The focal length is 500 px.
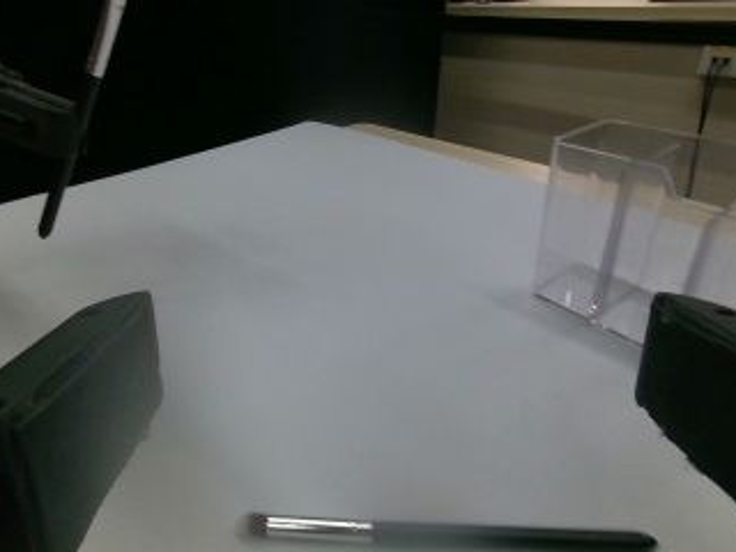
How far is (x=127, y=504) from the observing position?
20.4 cm

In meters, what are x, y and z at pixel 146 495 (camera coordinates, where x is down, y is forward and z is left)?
(0.093, 0.208, 0.094)

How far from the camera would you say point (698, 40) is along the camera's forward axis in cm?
92.5

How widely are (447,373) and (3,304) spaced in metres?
0.304

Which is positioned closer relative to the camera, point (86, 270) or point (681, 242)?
point (681, 242)

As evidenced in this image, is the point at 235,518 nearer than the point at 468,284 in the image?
Yes

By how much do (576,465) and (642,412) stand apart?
0.049 metres

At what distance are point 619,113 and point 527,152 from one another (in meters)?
0.312

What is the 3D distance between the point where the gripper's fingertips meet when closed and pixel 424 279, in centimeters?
23.5

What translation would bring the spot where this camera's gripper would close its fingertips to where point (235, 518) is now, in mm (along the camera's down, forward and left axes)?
(91, 85, 58)

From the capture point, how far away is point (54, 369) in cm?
6.1

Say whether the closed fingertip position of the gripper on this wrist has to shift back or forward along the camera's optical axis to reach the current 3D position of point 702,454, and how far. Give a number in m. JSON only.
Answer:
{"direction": "back", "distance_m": 0.033}

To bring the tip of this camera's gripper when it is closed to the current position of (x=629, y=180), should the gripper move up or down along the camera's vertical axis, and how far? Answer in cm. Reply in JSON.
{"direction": "up", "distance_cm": 5.3}

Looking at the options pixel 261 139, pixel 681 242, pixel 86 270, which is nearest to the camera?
pixel 681 242

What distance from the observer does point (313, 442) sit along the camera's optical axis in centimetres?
22.9

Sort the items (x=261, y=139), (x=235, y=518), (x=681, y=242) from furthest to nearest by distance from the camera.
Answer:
(x=261, y=139), (x=681, y=242), (x=235, y=518)

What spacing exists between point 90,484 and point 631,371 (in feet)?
0.861

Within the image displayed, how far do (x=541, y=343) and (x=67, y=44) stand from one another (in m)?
0.870

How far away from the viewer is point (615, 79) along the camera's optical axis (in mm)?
1391

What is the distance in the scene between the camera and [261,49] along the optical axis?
1.031 m

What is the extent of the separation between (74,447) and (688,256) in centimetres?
26.0

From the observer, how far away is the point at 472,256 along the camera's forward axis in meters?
0.369

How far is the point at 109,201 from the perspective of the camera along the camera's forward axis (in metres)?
0.490

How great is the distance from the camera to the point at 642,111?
137.6 cm

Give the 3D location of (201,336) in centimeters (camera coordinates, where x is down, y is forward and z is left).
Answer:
(3.7, 29.9, 10.1)

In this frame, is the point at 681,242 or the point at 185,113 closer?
the point at 681,242

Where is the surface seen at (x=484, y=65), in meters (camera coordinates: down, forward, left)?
(-0.691, 1.645, -0.380)
